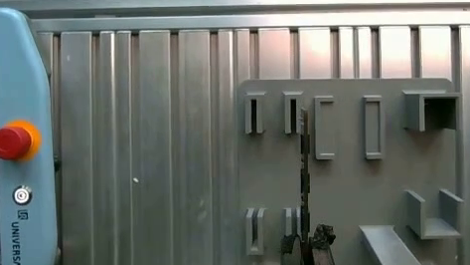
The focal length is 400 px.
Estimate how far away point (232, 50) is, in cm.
38.8
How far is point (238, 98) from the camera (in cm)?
38.3
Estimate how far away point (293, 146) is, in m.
0.379
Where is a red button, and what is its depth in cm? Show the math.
Location: (12, 141)
Edges: (11, 127), (11, 159)
Size in the image = 159 - 127 = 32 px
Actual size ≈ 2.8 cm
Distance from the camera = focal length * actual size / size in the image = 400 * 2.8 / 32 = 35.0 cm
